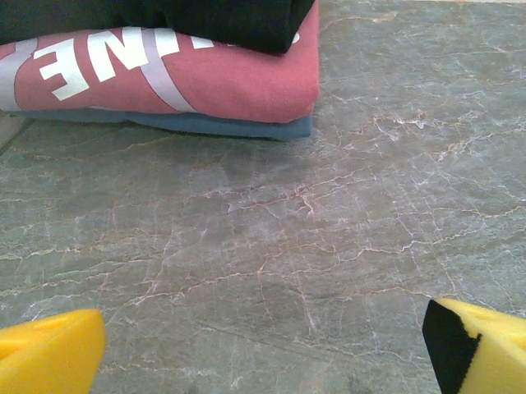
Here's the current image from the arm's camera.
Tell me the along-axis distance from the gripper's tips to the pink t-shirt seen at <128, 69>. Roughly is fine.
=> 10 centimetres
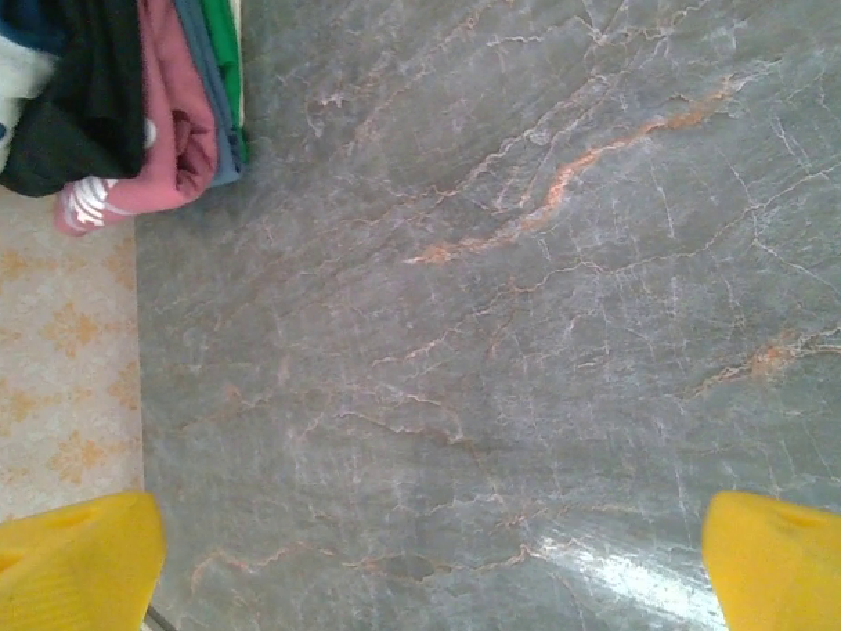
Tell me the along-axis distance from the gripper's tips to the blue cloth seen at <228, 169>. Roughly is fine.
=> 31 centimetres
